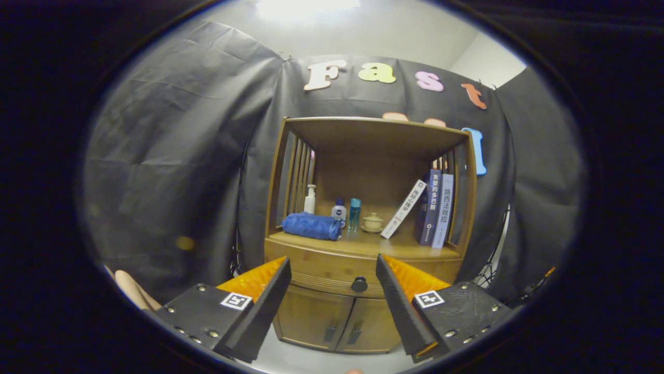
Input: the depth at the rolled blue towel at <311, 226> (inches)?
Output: roughly 19.0 inches
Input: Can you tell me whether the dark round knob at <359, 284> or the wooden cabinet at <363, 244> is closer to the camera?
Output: the dark round knob
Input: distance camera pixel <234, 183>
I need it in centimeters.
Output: roughly 74.5 centimeters
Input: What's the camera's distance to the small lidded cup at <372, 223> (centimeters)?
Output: roughly 63.6 centimeters
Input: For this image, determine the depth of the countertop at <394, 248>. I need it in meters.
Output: roughly 0.449 meters
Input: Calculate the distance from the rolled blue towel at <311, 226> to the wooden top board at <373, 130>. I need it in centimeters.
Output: roughly 38.2 centimeters
